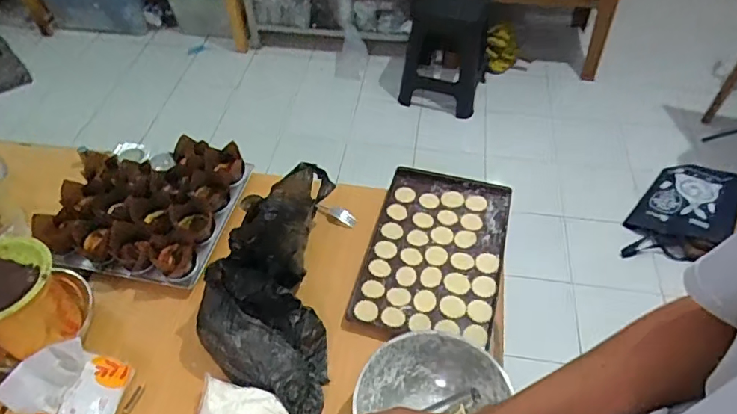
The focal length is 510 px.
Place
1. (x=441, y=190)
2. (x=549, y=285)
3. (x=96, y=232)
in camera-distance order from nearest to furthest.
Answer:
1. (x=96, y=232)
2. (x=441, y=190)
3. (x=549, y=285)

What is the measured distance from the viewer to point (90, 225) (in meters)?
0.885

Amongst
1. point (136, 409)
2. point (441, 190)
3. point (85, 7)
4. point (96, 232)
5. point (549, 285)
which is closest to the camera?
point (136, 409)

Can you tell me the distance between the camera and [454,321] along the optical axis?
0.861 m

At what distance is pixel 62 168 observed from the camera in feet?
3.343

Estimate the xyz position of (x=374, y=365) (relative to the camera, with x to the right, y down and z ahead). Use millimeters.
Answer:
(9, 237, 756)

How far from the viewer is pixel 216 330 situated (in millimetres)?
759

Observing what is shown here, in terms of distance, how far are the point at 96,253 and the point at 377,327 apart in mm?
504

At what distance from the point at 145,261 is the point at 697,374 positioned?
799 millimetres

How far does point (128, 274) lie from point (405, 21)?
1834mm

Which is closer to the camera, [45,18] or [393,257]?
[393,257]

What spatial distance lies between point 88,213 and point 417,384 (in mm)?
658

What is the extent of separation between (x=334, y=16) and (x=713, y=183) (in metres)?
1.694

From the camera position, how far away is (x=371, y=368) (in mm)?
752

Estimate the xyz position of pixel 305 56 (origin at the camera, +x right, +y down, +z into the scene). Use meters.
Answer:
(-0.296, -0.706, 2.374)

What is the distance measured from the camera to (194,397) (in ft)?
2.523

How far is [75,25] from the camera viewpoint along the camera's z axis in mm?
2409

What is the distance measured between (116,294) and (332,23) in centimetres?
168.8

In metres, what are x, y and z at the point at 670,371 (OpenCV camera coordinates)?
(0.256, 0.140, 0.429)

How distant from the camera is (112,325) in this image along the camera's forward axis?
86.4cm

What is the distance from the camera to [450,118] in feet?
7.588

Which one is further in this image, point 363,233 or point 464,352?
point 363,233

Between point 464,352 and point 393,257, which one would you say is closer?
point 464,352
